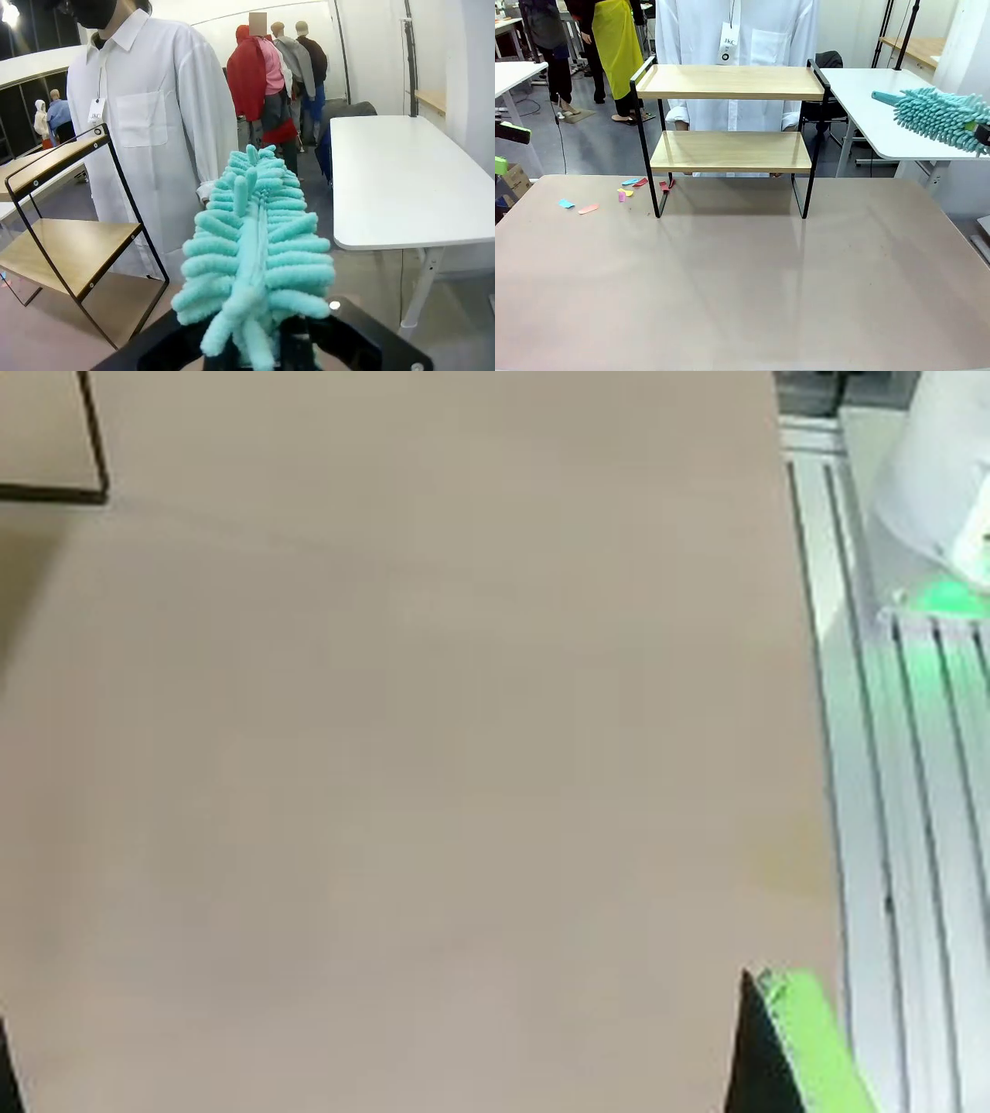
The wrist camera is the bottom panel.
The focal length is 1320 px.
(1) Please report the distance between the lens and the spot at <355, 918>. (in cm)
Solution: ~55.7 centimeters
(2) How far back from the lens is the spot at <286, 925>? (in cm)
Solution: ~55.1 centimeters
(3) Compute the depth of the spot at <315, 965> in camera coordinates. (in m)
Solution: ~0.541 meters
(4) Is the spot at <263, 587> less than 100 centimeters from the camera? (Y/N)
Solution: Y
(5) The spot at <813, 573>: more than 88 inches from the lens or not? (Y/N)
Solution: N
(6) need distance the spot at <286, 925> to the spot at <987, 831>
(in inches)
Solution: ~17.6 inches
